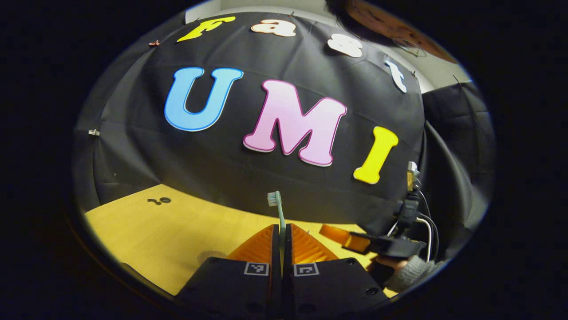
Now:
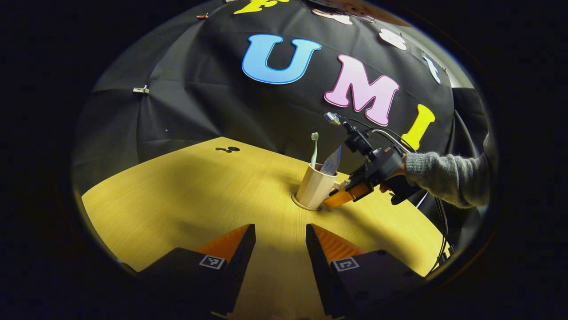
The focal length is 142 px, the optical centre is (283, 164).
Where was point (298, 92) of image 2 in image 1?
[216, 139]
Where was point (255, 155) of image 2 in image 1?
[181, 209]
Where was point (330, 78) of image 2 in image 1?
[251, 115]
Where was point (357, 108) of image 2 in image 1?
[287, 150]
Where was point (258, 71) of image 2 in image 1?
[177, 116]
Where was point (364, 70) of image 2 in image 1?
[297, 97]
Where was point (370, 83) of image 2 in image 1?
[304, 113]
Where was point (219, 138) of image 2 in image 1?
[157, 187]
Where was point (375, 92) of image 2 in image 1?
[312, 124]
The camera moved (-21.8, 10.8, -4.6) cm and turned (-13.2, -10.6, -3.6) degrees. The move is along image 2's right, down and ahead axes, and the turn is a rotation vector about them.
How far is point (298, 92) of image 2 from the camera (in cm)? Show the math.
Same point in image 1: (216, 139)
Lens distortion: too large to triangulate
Depth by eye ≈ 53.3 cm
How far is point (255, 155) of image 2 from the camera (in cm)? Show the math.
Same point in image 1: (181, 209)
Lens distortion: too large to triangulate
Depth by eye ≈ 59.9 cm
